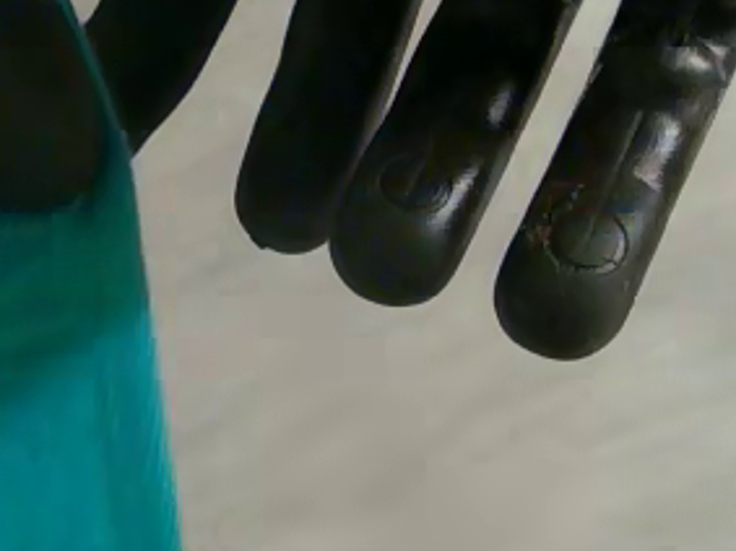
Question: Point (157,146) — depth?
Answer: 21.3 inches

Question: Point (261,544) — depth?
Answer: 21.8 inches

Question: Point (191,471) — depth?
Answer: 21.6 inches

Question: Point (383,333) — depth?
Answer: 22.1 inches

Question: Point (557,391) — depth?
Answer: 22.6 inches

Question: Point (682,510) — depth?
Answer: 23.0 inches

